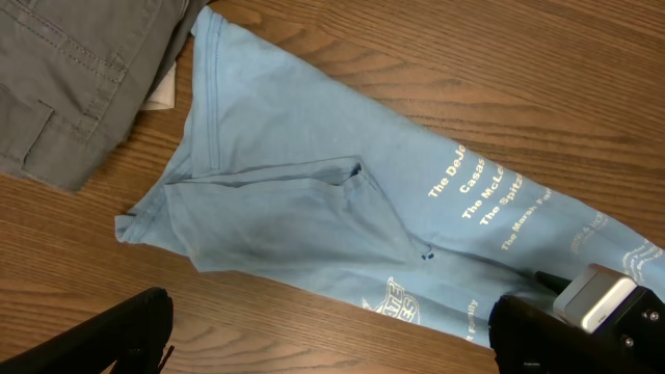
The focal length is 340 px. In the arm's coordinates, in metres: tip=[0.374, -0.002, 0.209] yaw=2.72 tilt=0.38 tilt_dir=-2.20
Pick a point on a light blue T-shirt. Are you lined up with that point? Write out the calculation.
Light blue T-shirt: pixel (313, 195)
Spot straight below the gripper: (313, 206)
Error right in the image ≈ 0.000 m
Error up in the image ≈ 0.010 m
Image right, in the arm's axes = (cos(yaw), sin(yaw)) = (cos(2.72), sin(2.72)) = (-0.912, 0.409)
Image up, in the arm's axes = (-sin(yaw), cos(yaw)) = (-0.409, -0.912)
Move = error right · image right + error up · image up = 0.000 · (-0.912, 0.409) + 0.010 · (-0.409, -0.912) = (-0.004, -0.009) m
Goal = tip + move = (0.374, -0.002) + (-0.004, -0.009) = (0.370, -0.011) m
Distance to move = √((-0.004)² + (-0.009)²) = 0.010 m
Lined up (within 0.02 m)? 0.010 < 0.02, so yes
